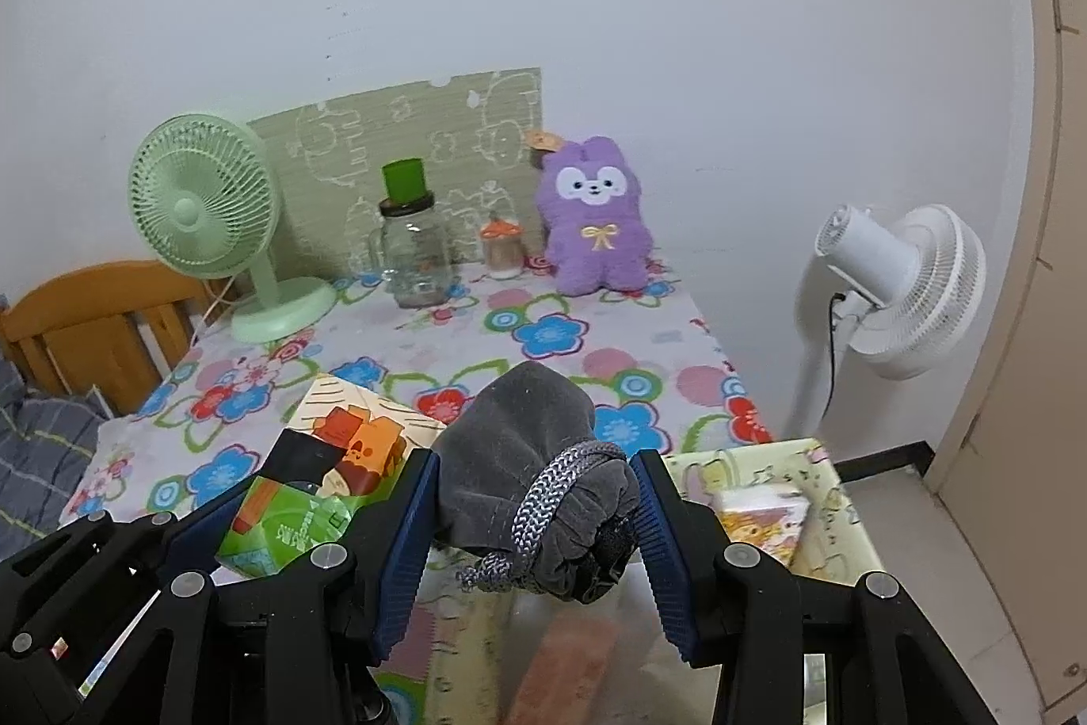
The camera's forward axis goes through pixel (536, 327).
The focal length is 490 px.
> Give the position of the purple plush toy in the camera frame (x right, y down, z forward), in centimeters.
(6.9, -18.9, 59.8)
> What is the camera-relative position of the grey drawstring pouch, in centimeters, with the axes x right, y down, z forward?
(0.1, 3.4, 10.1)
